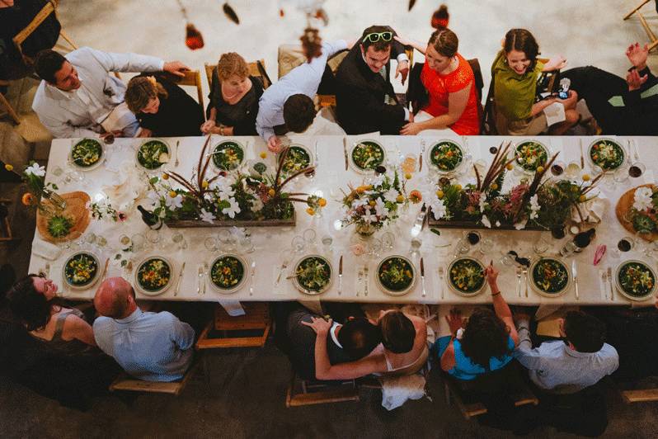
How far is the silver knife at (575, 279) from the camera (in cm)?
274.1
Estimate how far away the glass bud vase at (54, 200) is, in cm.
295.5
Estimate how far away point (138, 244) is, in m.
2.865
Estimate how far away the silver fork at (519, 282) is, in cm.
274.2
